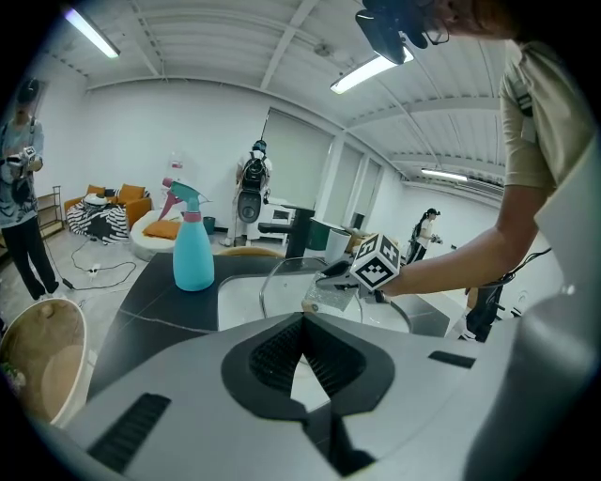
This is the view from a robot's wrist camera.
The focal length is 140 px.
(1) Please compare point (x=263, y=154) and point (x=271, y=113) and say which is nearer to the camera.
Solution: Point (x=263, y=154)
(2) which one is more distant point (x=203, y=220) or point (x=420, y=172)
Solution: Point (x=420, y=172)
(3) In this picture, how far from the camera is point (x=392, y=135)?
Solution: 236cm
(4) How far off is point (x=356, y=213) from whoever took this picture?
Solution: 397cm
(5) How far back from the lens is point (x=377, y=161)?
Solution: 341cm
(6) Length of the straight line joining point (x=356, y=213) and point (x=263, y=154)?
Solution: 312cm
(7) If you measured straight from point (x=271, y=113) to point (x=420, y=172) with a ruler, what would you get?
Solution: 445cm
